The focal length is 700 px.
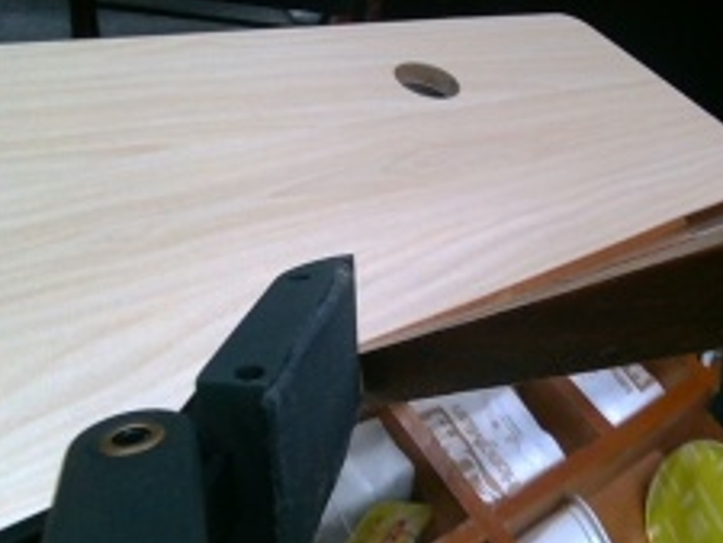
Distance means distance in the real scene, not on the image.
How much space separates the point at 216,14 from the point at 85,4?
2.079 ft

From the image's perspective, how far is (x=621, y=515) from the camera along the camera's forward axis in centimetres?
26.8

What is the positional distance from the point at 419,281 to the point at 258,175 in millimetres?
110

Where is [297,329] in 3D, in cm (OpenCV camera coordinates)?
(-0.7, 0.6, 8.1)

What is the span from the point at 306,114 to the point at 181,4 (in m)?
1.379

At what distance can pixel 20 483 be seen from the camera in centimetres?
25.6

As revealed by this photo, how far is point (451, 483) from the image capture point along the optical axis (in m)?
0.221

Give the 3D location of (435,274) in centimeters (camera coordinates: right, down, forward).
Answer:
(4.0, 0.2, 36.6)

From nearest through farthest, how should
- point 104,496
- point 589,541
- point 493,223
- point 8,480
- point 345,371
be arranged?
point 104,496 → point 345,371 → point 589,541 → point 8,480 → point 493,223

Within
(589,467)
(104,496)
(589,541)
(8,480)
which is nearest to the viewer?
(104,496)

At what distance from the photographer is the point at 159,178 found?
383 mm

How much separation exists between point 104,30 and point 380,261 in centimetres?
151.7

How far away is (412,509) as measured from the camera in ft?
0.736

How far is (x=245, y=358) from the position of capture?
7.6 cm

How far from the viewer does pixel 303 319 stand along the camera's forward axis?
82mm

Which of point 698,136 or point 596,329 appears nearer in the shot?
point 596,329

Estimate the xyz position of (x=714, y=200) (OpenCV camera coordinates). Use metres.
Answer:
(0.260, -0.053, 0.479)

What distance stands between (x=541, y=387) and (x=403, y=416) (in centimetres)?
6.2

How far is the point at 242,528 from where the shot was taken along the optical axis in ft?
0.241

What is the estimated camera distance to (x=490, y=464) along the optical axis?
24.8cm

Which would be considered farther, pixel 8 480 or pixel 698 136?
pixel 698 136

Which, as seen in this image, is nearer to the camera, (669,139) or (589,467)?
(589,467)

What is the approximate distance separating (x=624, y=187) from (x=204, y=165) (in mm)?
275
